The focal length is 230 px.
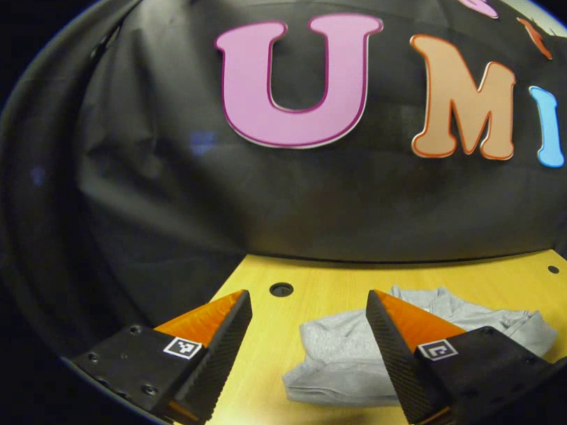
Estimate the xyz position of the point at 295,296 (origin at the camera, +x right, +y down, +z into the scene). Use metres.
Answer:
(0.019, 0.195, 0.425)

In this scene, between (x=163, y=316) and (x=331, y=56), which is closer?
(x=331, y=56)

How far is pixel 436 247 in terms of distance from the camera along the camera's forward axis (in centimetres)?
43.3

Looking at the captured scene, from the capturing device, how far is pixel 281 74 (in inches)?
11.44

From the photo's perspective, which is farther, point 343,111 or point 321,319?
point 321,319

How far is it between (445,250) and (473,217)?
0.383ft

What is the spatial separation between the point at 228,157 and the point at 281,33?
26.2 cm

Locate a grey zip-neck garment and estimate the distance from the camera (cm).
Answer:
(348,359), 25.5 cm

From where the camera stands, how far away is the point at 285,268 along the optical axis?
521mm

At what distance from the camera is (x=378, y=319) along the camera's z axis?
0.101 meters

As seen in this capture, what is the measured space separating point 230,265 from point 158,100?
17.17 inches

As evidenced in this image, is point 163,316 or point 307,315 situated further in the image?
point 163,316

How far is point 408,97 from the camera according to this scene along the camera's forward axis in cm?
28.8

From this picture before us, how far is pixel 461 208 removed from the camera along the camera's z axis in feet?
1.242

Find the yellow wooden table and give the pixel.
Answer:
[264, 382]

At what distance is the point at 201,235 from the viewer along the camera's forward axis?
47.1 centimetres

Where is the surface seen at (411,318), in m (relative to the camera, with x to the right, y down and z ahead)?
(0.062, 0.063, 0.088)

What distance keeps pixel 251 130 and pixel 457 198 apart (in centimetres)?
44.2

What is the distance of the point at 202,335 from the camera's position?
0.082 m
